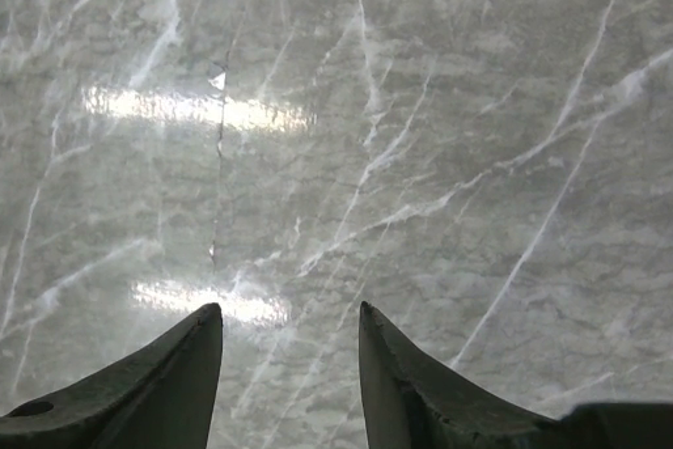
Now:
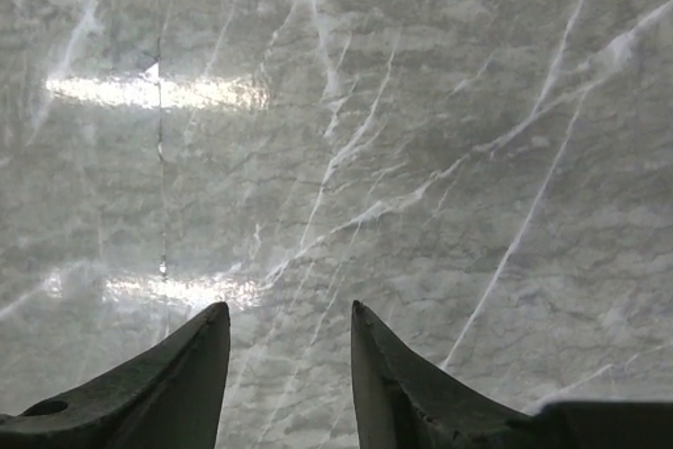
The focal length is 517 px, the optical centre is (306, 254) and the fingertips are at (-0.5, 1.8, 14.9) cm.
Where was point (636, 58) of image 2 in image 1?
[647, 94]
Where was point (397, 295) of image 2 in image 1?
[418, 291]
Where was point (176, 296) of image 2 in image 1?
[220, 277]
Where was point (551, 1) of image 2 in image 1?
[571, 40]
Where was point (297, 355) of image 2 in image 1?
[323, 339]
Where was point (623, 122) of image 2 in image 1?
[632, 150]
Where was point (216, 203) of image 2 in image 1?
[264, 197]
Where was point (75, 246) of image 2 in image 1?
[137, 226]
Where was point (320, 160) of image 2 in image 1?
[358, 165]
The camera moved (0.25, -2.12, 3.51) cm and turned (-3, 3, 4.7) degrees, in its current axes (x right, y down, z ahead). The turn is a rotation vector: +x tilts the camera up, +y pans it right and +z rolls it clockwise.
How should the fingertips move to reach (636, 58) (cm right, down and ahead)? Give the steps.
In image 1: (647, 94)
Lens distortion: small
Without the rotation = (647, 94) rotated by (3, -3, -4.7) degrees = (600, 43)
Shift in x = 600 − 636 = -36 px
Pixels from centre = 600 − 306 = 294 px
Depth = (focal length × move right − pixels from centre × move ahead) / shift = (517 × 0.25 − 294 × 3.51) / (-36) = (129.25 − 1031.94) / (-36) = -902.69 / (-36) = 25.1 cm
Right of the camera ≈ 16.3 cm
Down from the camera ≈ -9.6 cm
Offset = (right, down, depth) − fingertips = (16.3, -9.6, 25.1) − (-0.5, 1.8, 14.9) = (16.8, -11.4, 10.2) cm
Is that point where the fingertips would close? no
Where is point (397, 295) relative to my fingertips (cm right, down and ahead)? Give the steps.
In image 1: (418, 291)
Lens distortion: small
Without the rotation = (418, 291) rotated by (3, -3, -4.7) degrees = (391, 256)
Shift in y = 256 − 295 = -39 px
Pixels from centre = 256 − 254 = 2 px
Depth = (focal length × move down − pixels from centre × move ahead) / shift = (517 × (-2.12) − 2 × 3.51) / (-39) = (-1096.04 − 7.02) / (-39) = -1103.06 / (-39) = 28.3 cm
Right of the camera = (x − centre x) × depth / focal length = (397 − 306) × 28.3 / 517 = 5.0 cm
Down from the camera = (y − centre y) × depth / focal length = (295 − 254) × 28.3 / 517 = 2.2 cm
Offset = (right, down, depth) − fingertips = (5.0, 2.2, 28.3) − (-0.5, 1.8, 14.9) = (5.5, 0.4, 13.4) cm
Is that point where the fingertips would close? no
